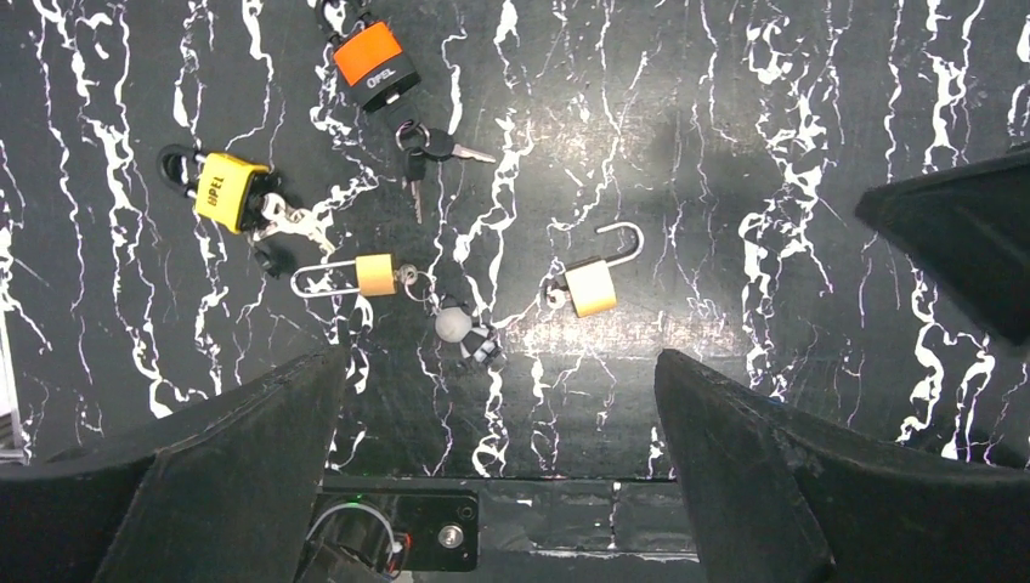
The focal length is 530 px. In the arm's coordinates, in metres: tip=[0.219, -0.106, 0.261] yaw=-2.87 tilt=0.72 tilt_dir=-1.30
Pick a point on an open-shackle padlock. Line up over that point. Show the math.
Open-shackle padlock: at (373, 266)
Spot straight below the gripper: (500, 266)
Offset right in the image ≈ -0.092 m
Offset up in the image ≈ 0.001 m
Image right, in the arm's axes = (cos(yaw), sin(yaw)) = (cos(-2.87), sin(-2.87)) = (-0.963, -0.268)
Image up, in the arm's axes = (-sin(yaw), cos(yaw)) = (0.268, -0.963)
Move = offset right × image right + offset up × image up = -0.092 × (-0.963, -0.268) + 0.001 × (0.268, -0.963) = (0.089, 0.024) m
Target = tip + move = (0.219, -0.106) + (0.089, 0.024) = (0.308, -0.082) m
Length of the move = √(0.089² + 0.024²) = 0.092 m
Lined up before the move (within 0.02 m)? 0.092 ≥ 0.02, so no
